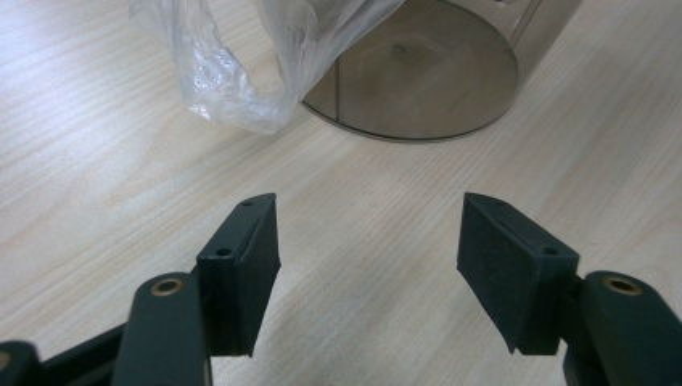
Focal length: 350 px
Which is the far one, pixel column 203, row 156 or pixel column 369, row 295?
pixel column 203, row 156
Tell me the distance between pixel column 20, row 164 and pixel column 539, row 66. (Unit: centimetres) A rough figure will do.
approx. 28 centimetres
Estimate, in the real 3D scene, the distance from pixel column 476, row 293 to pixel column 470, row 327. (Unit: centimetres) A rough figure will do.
approx. 4 centimetres
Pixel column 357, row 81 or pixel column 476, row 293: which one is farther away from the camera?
pixel column 357, row 81
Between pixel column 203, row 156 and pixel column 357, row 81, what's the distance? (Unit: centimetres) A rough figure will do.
approx. 9 centimetres
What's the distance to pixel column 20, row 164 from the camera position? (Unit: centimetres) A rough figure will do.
approx. 16 centimetres
